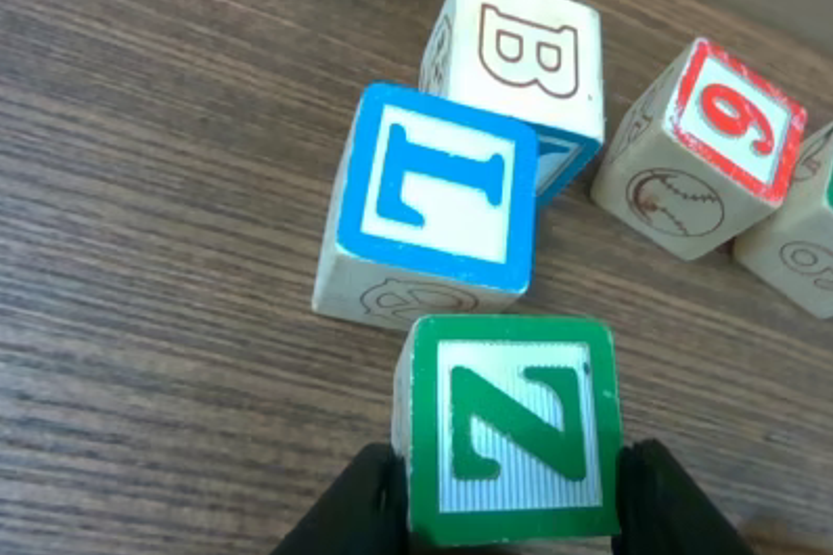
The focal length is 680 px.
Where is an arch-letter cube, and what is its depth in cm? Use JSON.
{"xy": [428, 229], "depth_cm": 10.1}
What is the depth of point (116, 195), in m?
0.119
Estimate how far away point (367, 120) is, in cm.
10.3
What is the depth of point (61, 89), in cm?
12.3
